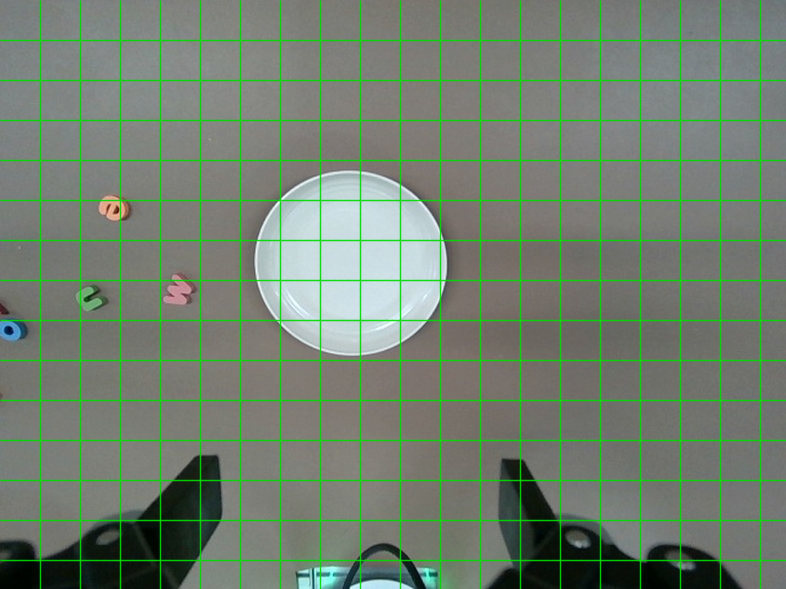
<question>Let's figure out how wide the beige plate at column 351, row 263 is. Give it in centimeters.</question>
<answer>19.9 cm.</answer>
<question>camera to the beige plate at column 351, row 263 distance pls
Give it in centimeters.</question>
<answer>51.4 cm.</answer>
